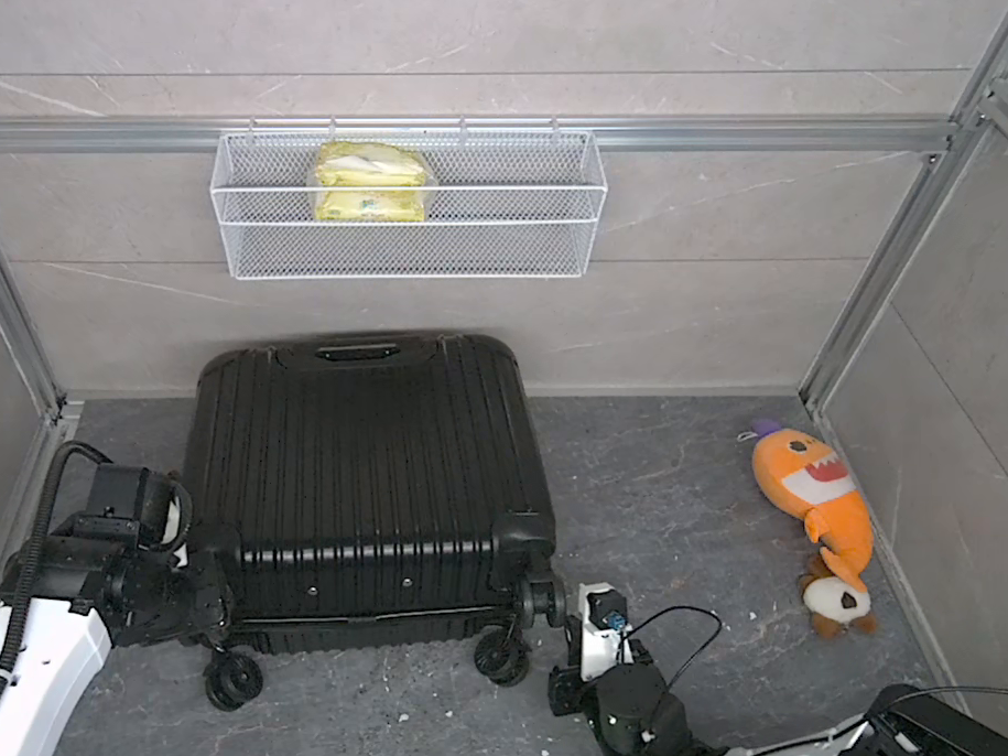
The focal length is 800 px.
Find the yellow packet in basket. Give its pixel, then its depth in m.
(356, 180), 0.895 m
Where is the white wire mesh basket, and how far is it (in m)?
(332, 203), 0.882 m
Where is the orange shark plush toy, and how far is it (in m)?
(803, 476), 1.031 m
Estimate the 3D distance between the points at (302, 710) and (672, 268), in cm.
75.5
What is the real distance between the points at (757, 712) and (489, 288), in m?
0.634
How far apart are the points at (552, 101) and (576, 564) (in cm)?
56.2
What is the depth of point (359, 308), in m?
1.153
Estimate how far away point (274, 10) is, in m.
0.841
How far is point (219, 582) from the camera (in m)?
0.707
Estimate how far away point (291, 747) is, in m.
0.894
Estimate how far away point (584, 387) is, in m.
1.259
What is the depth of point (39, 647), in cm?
49.5
